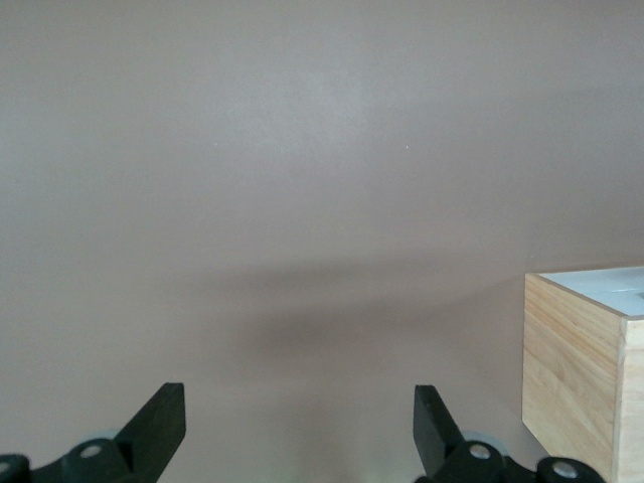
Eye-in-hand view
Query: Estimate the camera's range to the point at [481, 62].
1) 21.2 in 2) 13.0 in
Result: 1)
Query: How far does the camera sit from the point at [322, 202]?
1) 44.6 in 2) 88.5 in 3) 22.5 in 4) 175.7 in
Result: 3)
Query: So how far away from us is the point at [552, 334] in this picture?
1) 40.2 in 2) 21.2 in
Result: 2)
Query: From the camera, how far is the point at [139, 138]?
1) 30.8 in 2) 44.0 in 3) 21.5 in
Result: 3)
